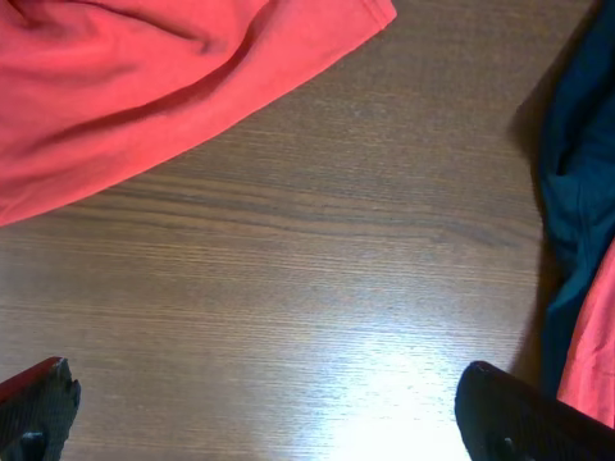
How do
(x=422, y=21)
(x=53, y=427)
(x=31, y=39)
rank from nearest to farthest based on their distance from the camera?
(x=53, y=427) → (x=31, y=39) → (x=422, y=21)

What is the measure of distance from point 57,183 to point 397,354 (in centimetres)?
28.4

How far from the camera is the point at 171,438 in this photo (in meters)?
0.309

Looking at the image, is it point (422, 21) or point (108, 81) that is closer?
point (108, 81)

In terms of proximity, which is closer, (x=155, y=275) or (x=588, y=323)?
(x=155, y=275)

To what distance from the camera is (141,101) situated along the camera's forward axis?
0.277 m

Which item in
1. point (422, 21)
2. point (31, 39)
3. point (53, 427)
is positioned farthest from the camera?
point (422, 21)

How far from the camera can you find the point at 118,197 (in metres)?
0.281

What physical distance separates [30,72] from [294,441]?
1.090 ft

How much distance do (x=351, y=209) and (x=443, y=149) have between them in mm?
83

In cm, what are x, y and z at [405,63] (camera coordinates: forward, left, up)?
(30.8, -7.0, 12.1)

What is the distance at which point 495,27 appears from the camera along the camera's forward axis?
31.7cm

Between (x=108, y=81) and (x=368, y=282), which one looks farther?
(x=368, y=282)

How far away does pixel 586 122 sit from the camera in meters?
0.312

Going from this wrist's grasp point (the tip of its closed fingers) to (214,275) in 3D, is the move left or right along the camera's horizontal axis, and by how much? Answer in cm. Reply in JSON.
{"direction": "left", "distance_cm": 5.9}

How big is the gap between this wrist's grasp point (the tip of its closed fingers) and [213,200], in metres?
0.215

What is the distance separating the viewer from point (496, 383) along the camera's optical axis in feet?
0.281

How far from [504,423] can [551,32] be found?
0.336 metres

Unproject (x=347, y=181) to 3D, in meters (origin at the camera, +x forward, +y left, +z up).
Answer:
(0.311, -0.029, 0.036)

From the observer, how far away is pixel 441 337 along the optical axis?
34.0 centimetres

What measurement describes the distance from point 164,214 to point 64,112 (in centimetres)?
9.7

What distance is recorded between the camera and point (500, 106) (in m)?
0.325

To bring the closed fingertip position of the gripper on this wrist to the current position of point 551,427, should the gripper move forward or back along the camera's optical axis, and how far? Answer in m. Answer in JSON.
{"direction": "back", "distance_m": 0.024}

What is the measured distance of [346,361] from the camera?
0.328m

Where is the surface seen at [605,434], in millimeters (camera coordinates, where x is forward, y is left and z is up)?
(66, -44, -30)

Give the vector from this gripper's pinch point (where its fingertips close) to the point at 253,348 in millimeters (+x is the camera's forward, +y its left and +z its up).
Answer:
(218, 32, -55)

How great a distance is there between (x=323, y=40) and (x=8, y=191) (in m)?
0.244
